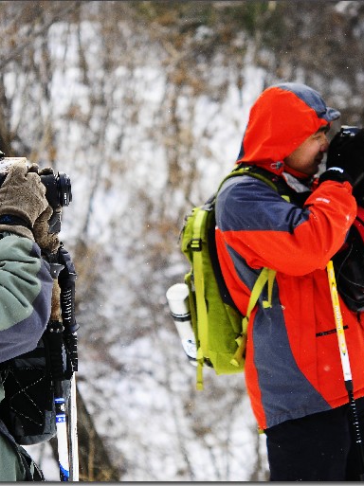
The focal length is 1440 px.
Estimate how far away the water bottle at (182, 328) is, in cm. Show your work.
Edges: (182, 282), (193, 366)
Real size ≈ 34.9 cm
Size in the image = √((193 − 182)² + (366 − 282)²) = 85 px
Distance from the camera = focal length × real size ÷ size in the image = 1440 × 34.9 ÷ 85 = 591.2 cm
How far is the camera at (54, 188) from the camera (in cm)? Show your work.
Edges: (54, 173), (62, 207)
Real size ≈ 11.3 cm
Size in the image = √((62 − 54)² + (207 − 173)²) = 35 px
Distance from the camera = focal length × real size ÷ size in the image = 1440 × 11.3 ÷ 35 = 464.9 cm
